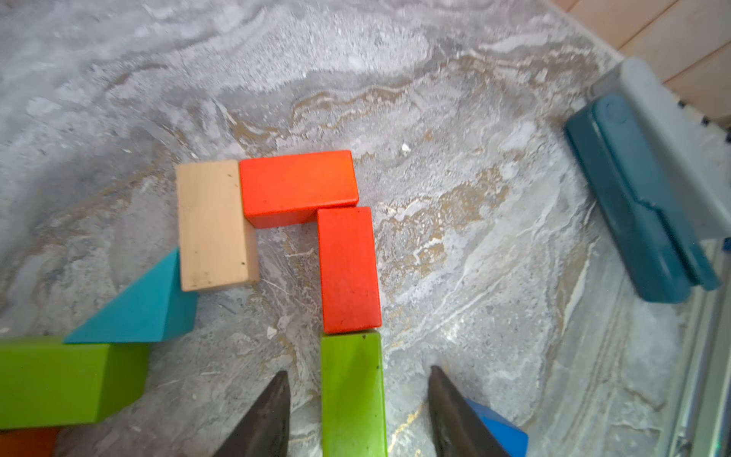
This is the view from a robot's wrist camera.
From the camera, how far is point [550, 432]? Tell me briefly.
Point [550, 432] lies at roughly 15.8 centimetres from the camera.
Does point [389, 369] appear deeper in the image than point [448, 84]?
No.
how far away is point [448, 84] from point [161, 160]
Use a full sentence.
In the real scene, point [161, 160] and point [448, 84] are separated by 20.4 centimetres, point to point.
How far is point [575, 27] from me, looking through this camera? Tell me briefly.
The image puts point [575, 27] at a depth of 23.5 centimetres.
